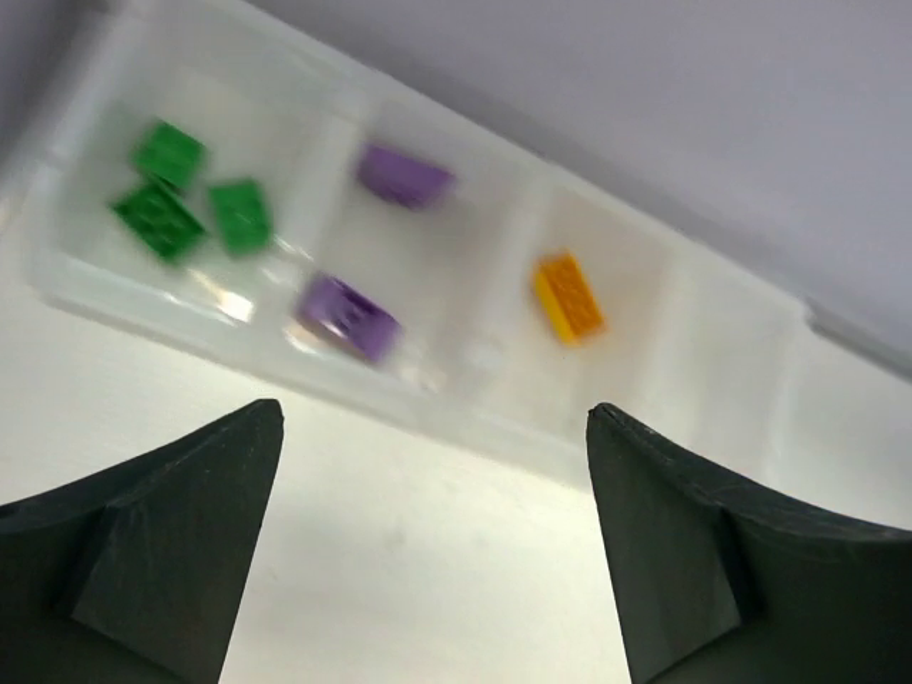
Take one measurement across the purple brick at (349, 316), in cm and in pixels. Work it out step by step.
Real size ~ 3.3 cm
Endpoints: (337, 339), (361, 295)
Apparent size = sqrt((361 - 337)**2 + (339 - 295)**2) = 50 px
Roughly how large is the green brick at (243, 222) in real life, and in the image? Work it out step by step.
Real size ~ 4.5 cm
Endpoints: (232, 182), (252, 251)
Apparent size = sqrt((252 - 232)**2 + (251 - 182)**2) = 72 px
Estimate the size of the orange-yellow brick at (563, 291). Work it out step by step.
Real size ~ 6.4 cm
Endpoints: (546, 257), (585, 335)
Apparent size = sqrt((585 - 546)**2 + (335 - 257)**2) = 87 px
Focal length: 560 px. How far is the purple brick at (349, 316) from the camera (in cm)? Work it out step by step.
Depth = focal length * real size / apparent size = 560 * 3.3 / 50 = 37.0 cm
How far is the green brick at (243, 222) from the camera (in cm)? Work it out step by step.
Depth = focal length * real size / apparent size = 560 * 4.5 / 72 = 35.0 cm
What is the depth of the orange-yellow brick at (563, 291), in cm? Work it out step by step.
Depth = focal length * real size / apparent size = 560 * 6.4 / 87 = 41.2 cm
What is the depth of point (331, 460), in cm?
36.6
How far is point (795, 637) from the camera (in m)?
0.061
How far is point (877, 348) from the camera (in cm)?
55.6
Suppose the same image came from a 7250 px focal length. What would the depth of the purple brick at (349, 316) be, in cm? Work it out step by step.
Depth = focal length * real size / apparent size = 7250 * 3.3 / 50 = 478.5 cm
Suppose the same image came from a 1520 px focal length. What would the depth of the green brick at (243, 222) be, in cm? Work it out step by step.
Depth = focal length * real size / apparent size = 1520 * 4.5 / 72 = 95.0 cm
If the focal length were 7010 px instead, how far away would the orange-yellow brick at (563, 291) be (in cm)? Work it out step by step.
Depth = focal length * real size / apparent size = 7010 * 6.4 / 87 = 515.7 cm
